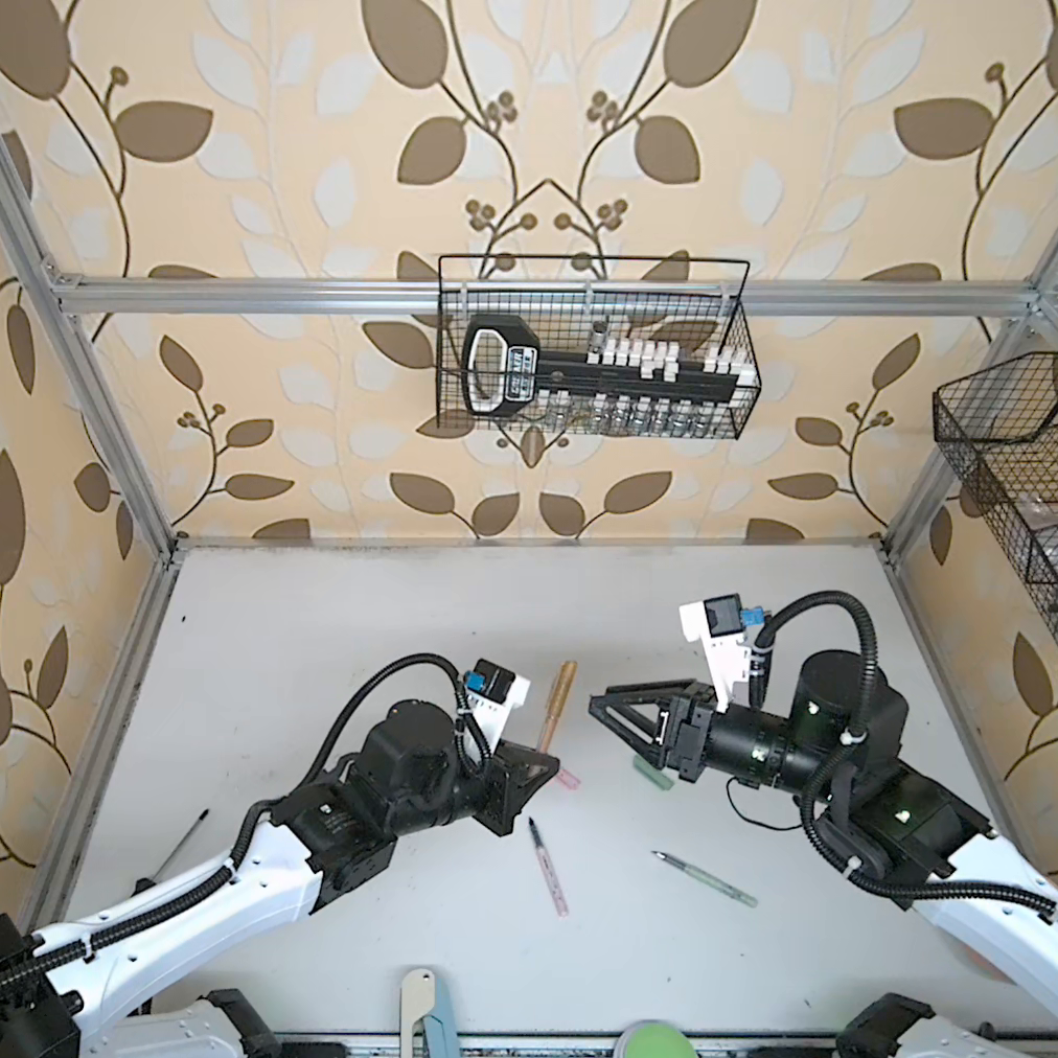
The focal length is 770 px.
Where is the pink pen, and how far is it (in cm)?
(553, 882), 88.2 cm
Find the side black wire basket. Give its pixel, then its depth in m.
(1051, 457), 0.880 m
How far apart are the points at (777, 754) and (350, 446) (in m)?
0.762
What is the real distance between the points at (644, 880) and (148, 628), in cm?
79.6
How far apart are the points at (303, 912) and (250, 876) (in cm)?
5.9
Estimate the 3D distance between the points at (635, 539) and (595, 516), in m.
0.078
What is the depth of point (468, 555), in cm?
122.0
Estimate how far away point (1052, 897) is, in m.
0.477
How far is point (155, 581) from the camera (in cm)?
124.7
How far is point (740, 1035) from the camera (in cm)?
78.6
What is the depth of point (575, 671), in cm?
74.2
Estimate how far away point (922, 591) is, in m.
1.209
